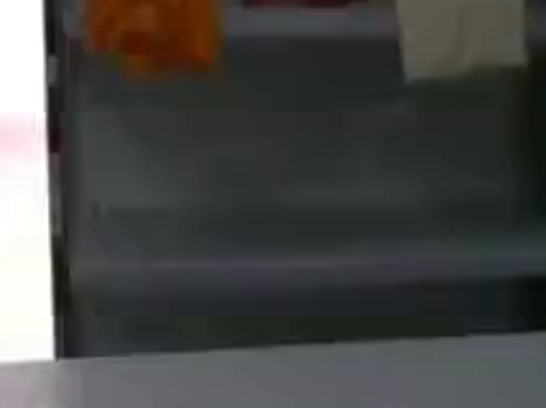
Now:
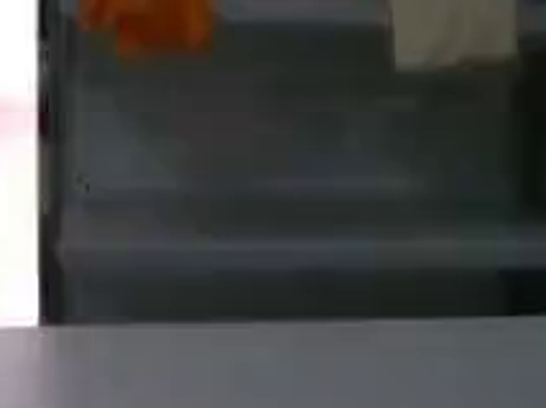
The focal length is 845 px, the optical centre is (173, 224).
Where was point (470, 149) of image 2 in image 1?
[479, 156]
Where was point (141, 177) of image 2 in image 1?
[149, 195]
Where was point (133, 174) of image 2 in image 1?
[141, 193]
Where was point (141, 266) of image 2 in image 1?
[154, 287]
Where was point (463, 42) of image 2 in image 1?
[471, 50]
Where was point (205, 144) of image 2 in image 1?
[212, 160]
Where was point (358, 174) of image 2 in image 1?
[367, 185]
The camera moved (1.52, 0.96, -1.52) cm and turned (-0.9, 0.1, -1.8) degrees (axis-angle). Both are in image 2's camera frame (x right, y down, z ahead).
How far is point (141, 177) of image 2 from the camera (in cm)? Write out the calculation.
In image 1: (149, 195)
Lens distortion: small
Without the rotation = (149, 195) rotated by (0.9, -0.1, 1.8) degrees = (149, 181)
Parallax in x = 149 − 141 = 8 px, too small to triangulate
Estimated depth ≈ 162.0 cm
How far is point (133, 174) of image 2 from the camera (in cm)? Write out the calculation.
In image 1: (141, 193)
Lens distortion: small
Without the rotation = (141, 193) rotated by (0.9, -0.1, 1.8) degrees = (141, 179)
Parallax in x = 141 − 133 = 8 px, too small to triangulate
Estimated depth ≈ 161.6 cm
